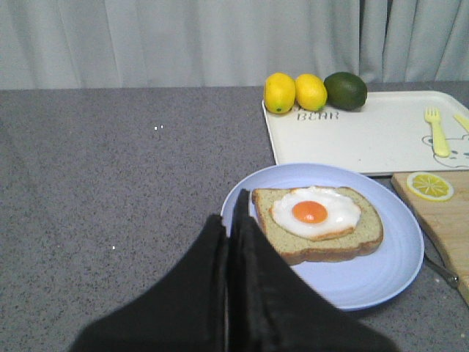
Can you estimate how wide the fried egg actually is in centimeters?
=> 10.4 centimetres.
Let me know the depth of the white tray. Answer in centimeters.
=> 61.0 centimetres.
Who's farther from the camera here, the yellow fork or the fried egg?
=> The yellow fork.
